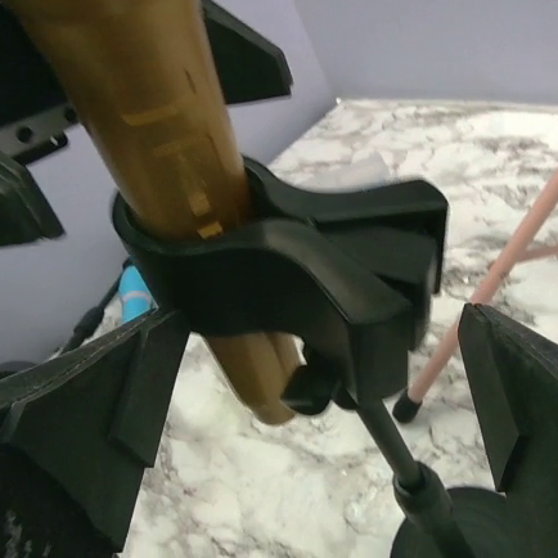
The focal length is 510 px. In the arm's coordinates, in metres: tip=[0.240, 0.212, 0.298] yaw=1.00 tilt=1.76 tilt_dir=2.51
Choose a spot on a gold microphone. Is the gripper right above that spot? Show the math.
Gold microphone: pixel (108, 10)
Spot straight below the gripper: (319, 319)
Gap right in the image ≈ -0.005 m
Gap up in the image ≈ -0.004 m
Image right, in the arm's axes = (cos(yaw), sin(yaw)) = (cos(1.00), sin(1.00)) = (0.540, 0.841)
Image up, in the arm's axes = (-sin(yaw), cos(yaw)) = (-0.841, 0.540)
Move = gap right * image right + gap up * image up = -0.005 * (0.540, 0.841) + (-0.004) * (-0.841, 0.540) = (0.001, -0.006) m
Goal = tip + move = (0.240, 0.212) + (0.001, -0.006) = (0.241, 0.206) m
Distance to move = sqrt(0.001^2 + (-0.006)^2) = 0.006 m
Lined up (within 0.02 m)? 0.006 < 0.02, so yes
